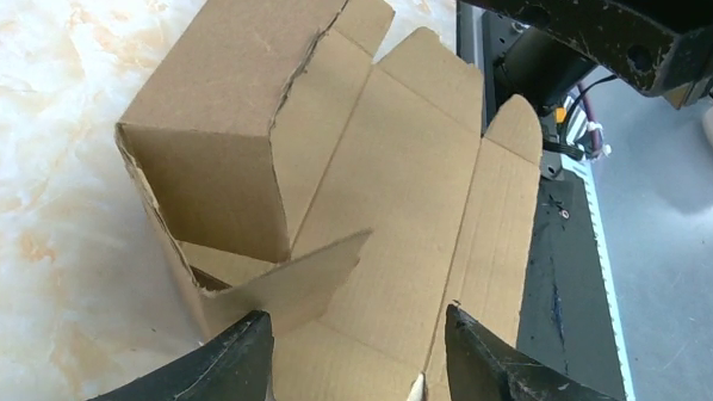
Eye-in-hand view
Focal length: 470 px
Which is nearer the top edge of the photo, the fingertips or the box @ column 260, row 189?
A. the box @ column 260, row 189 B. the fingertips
A.
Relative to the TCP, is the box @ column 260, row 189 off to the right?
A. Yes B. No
B.
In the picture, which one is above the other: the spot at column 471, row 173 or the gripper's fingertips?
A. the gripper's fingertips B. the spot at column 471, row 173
B.
